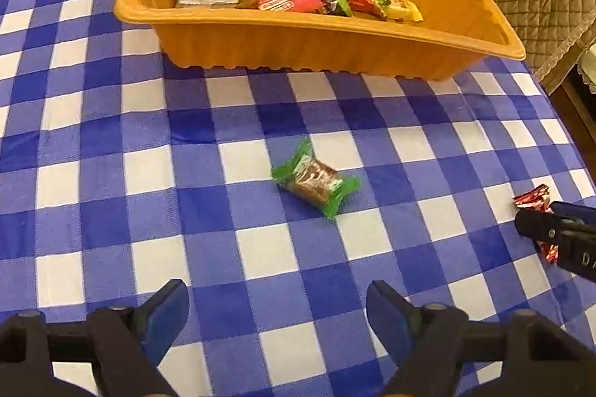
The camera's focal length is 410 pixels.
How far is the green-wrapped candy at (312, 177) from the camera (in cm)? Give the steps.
True size ≈ 3.8 cm
Edge pixels: (289, 159), (344, 202)
Apparent size = √((344 - 289)² + (202 - 159)²) = 70 px
Distance = focal length × true size / apparent size = 410 × 3.8 / 70 = 22.3 cm
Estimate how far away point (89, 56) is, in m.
0.255
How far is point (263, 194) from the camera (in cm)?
22.7
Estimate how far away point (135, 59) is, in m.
0.259
